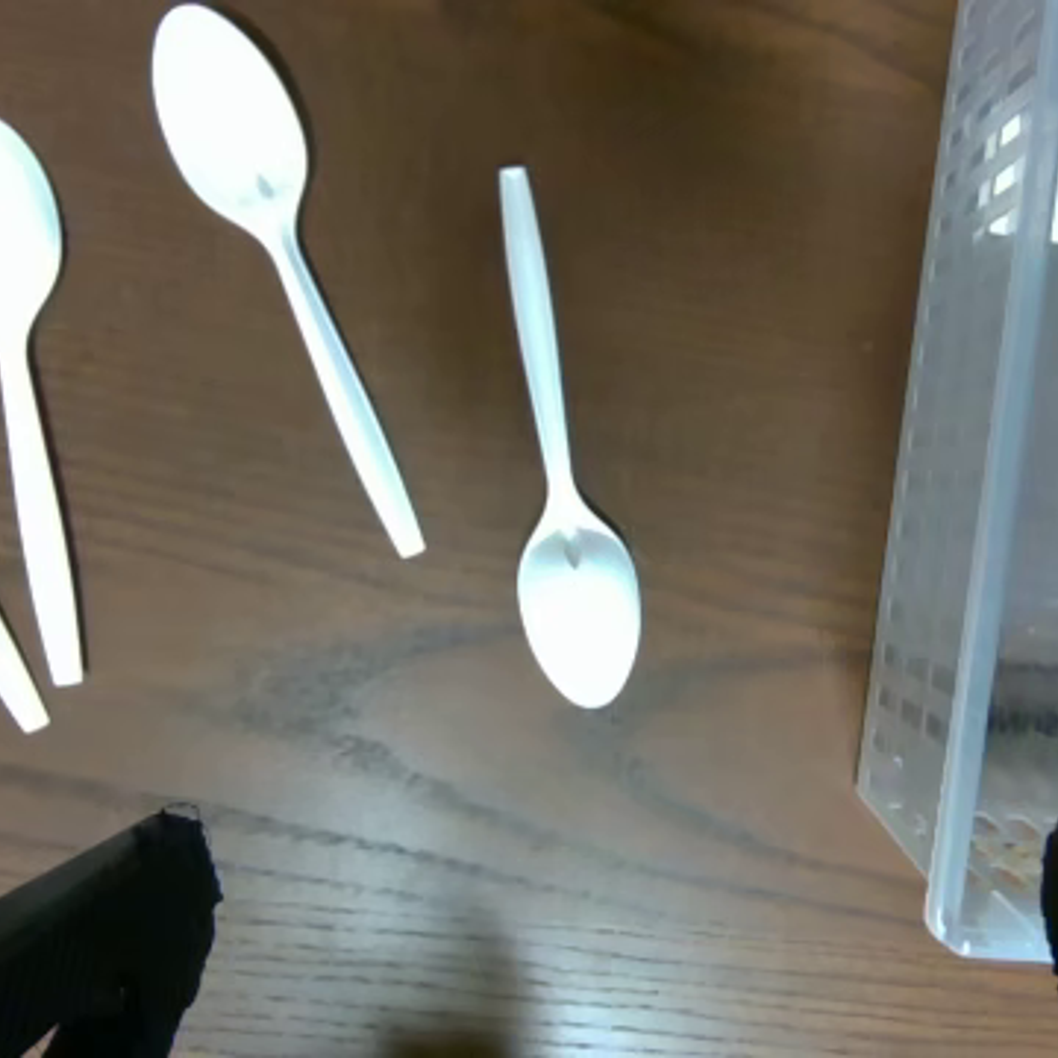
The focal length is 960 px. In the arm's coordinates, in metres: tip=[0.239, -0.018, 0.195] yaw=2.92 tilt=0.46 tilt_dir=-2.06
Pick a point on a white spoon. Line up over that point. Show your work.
White spoon: at (583, 615)
Going straight down, the gripper lands at: (528, 629)
Gap right in the image ≈ 0.017 m
Gap up in the image ≈ 0.005 m
Image right, in the arm's axes = (cos(yaw), sin(yaw)) = (cos(2.92), sin(2.92)) = (-0.976, 0.220)
Image up, in the arm's axes = (-sin(yaw), cos(yaw)) = (-0.220, -0.976)
Move = gap right · image right + gap up · image up = 0.017 · (-0.976, 0.220) + 0.005 · (-0.220, -0.976) = (-0.018, -0.001) m
New position = tip + move = (0.239, -0.018) + (-0.018, -0.001) = (0.221, -0.019) m
Length of the move = √((-0.018)² + (-0.001)²) = 0.018 m
Lined up before moving (within 0.02 m)? 0.018 < 0.02, so yes
